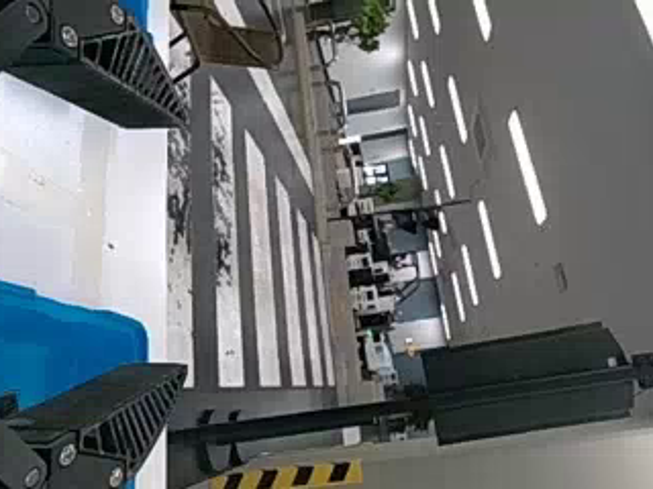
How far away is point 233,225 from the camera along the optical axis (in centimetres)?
332.1

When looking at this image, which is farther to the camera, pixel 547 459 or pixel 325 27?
pixel 325 27

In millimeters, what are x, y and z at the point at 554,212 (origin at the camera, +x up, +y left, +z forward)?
(305, -2198, 4170)

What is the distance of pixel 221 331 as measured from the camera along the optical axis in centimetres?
282.1

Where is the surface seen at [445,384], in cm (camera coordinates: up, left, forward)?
(-51.9, -44.3, 162.3)

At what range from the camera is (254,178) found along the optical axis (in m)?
4.032

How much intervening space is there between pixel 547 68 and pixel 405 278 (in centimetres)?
556.2

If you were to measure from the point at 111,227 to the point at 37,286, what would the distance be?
15.6 cm

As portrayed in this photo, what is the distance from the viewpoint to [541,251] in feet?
15.261

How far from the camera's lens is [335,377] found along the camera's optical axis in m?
6.673

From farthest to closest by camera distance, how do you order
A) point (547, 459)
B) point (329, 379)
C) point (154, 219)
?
1. point (329, 379)
2. point (547, 459)
3. point (154, 219)

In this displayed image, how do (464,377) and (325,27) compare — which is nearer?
(464,377)

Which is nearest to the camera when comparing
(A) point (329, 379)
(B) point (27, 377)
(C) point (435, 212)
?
(B) point (27, 377)

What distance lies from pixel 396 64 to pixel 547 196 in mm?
4354

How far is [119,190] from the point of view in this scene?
0.638 metres

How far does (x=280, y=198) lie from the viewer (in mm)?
4910

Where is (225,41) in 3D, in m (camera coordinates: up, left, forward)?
(0.944, 0.467, 2.066)

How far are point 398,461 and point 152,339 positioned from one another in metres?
1.906

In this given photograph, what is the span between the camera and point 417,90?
7.244 m

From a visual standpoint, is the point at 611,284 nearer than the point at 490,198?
Yes

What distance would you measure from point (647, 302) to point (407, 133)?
18.208ft

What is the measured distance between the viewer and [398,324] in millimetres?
8875

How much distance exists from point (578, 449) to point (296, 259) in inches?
145.46
